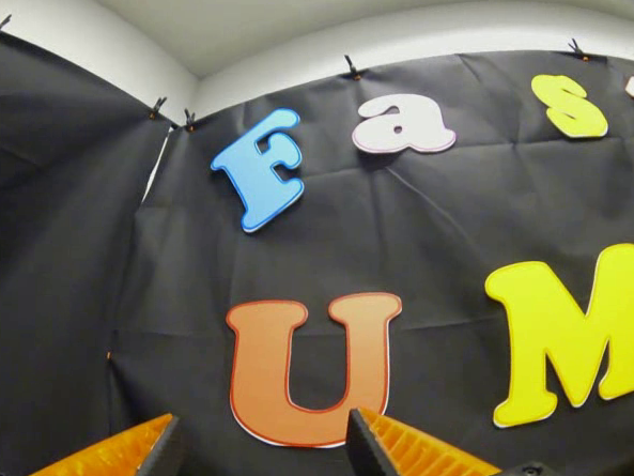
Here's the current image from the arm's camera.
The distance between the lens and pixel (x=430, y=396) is 44 cm.
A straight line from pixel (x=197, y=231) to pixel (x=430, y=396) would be 61 cm long.
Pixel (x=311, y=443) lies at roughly 44 cm from the camera.
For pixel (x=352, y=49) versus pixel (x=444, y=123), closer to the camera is pixel (x=444, y=123).
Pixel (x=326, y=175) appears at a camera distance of 73 cm.
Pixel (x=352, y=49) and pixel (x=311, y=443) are 138 cm apart.
